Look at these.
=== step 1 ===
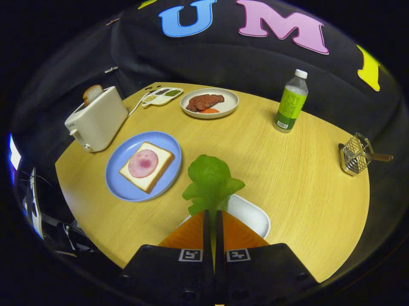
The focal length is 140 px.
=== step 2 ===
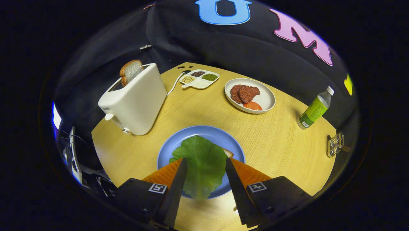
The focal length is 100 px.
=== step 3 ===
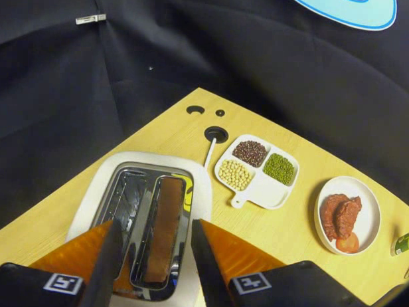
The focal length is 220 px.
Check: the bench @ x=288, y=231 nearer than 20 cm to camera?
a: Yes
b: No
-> b
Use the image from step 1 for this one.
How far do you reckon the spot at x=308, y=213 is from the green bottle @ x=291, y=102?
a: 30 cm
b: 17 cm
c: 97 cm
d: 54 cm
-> a
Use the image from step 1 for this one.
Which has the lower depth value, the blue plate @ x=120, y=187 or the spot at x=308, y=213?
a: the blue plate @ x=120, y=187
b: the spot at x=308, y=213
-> b
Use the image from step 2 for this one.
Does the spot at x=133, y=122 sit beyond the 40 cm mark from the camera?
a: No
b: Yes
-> a
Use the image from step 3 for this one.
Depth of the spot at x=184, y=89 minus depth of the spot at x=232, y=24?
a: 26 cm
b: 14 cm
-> a
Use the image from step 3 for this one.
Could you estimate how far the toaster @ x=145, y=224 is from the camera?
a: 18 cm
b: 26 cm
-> a
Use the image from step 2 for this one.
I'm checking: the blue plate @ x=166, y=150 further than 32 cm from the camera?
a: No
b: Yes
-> a
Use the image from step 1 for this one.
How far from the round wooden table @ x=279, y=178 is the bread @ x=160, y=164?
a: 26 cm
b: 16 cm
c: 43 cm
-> a
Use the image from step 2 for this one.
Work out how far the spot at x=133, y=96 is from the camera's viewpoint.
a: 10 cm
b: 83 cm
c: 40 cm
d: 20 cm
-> d
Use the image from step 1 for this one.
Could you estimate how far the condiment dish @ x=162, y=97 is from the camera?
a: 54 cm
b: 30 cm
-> a
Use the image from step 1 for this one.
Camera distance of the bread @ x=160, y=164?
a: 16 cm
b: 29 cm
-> b
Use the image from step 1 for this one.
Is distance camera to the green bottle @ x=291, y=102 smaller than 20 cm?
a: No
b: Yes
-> a
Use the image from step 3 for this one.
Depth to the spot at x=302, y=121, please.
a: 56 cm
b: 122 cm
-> a
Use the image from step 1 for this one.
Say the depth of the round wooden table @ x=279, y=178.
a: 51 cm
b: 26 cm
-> b
